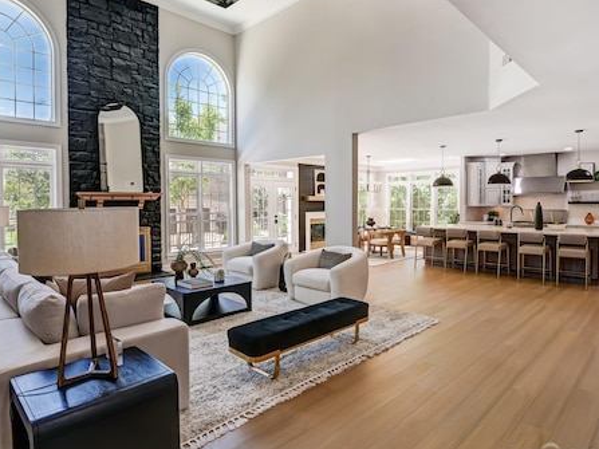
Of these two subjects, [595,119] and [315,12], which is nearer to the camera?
[595,119]

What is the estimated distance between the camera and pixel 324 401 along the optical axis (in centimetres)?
269

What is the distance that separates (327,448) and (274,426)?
14.8 inches

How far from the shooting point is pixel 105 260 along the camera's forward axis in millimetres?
1668

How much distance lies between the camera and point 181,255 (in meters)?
4.80

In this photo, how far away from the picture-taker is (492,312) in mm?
4691

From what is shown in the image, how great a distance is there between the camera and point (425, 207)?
472 inches

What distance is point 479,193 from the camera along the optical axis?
32.4ft

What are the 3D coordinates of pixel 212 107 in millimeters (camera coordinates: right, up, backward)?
(-2000, 2706, -8830)

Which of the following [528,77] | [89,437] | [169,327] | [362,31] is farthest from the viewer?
[362,31]

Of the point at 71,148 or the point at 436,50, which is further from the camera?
the point at 71,148

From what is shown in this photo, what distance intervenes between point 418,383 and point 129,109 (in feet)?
22.7

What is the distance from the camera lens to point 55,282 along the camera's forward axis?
107 inches

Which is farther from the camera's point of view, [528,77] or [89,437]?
[528,77]

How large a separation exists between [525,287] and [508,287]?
0.93ft

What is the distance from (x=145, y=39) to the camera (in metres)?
7.60

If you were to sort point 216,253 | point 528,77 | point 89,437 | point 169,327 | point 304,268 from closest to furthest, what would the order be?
point 89,437, point 169,327, point 528,77, point 304,268, point 216,253

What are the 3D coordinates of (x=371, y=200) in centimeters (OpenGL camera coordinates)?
(243, 82, -1270)

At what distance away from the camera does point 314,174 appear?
1031 cm

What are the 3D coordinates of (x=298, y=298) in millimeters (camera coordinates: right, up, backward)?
(-10, -977, -5168)

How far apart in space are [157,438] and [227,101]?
27.2 ft

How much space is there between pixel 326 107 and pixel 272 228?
11.9ft

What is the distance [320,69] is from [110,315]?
6159mm
